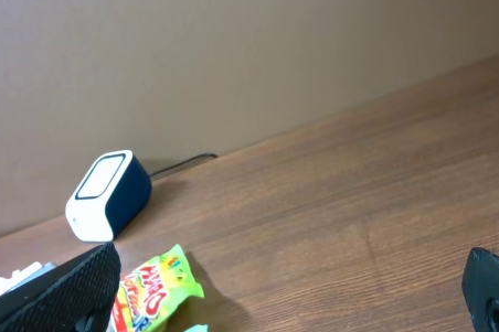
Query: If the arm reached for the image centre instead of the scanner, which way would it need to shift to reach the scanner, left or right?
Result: Left.
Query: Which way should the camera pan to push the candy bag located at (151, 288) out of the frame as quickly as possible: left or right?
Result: Right.
